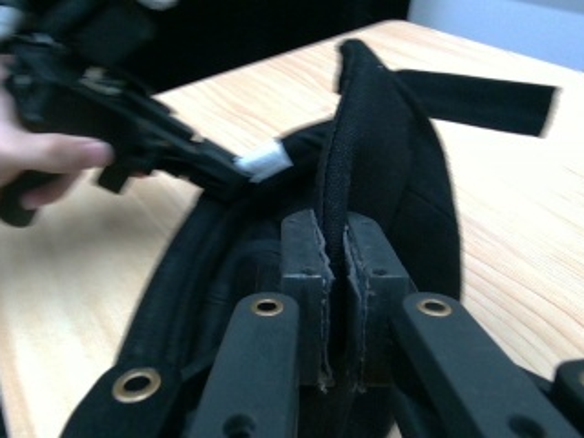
Prompt: the depth at the point at [367, 314], in cm? Return JSON.
Response: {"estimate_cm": 7.5}

Prompt: Which is the more faraway one, the point at [389, 291] or the point at [24, 232]? Return JSON.
Response: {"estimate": "point at [24, 232]"}

Prompt: Estimate the camera's range to the point at [35, 345]. (Unit: cm) Return JSON.
Response: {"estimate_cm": 21.6}

Prompt: Depth order question: does the point at [230, 101] come after the point at [134, 278] going away from the camera? Return JSON.
Response: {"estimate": true}

Prompt: From this vantage point, how far off is the point at [473, 250], in cm? Return JSON.
Response: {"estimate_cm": 25.6}

